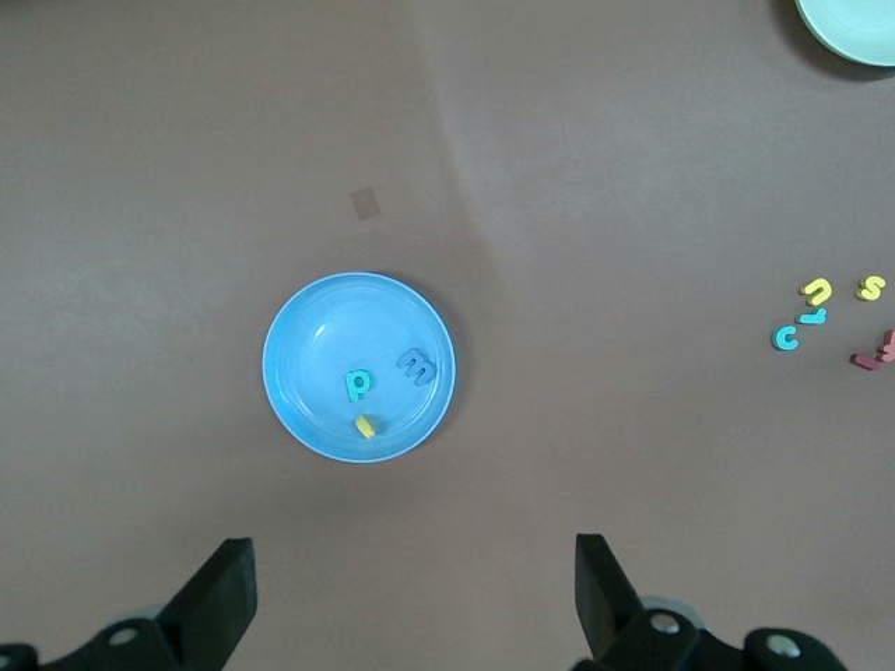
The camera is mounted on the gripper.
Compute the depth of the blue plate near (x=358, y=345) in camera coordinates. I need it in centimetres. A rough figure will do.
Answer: ~57 cm.
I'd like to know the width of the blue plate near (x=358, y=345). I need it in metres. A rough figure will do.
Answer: ~0.20 m.
